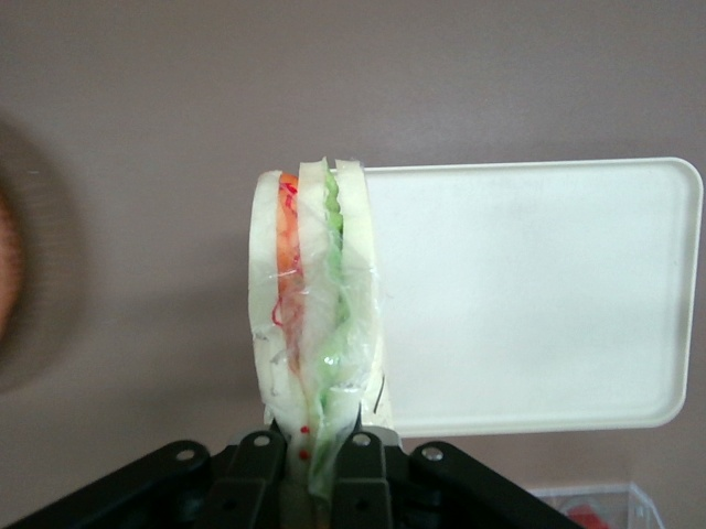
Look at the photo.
Operator: Report the depth value at pixel (76,239). Roughly is fine. Say it as you would aloud.
Robot: forty-one centimetres
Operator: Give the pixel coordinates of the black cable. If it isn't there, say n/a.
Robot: n/a
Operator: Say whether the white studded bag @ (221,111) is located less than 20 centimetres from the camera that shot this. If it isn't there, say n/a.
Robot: n/a
Operator: Point to the sandwich. If it isn't there, say n/a.
Robot: (313,320)
Operator: Give the pixel coordinates of any tray. If it isn't there, say n/a.
Robot: (539,297)
Operator: For this image, determine the depth of pixel (62,98). Roughly is fine. Say it as you would aloud.
Robot: thirty-nine centimetres
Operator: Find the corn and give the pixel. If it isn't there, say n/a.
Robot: n/a
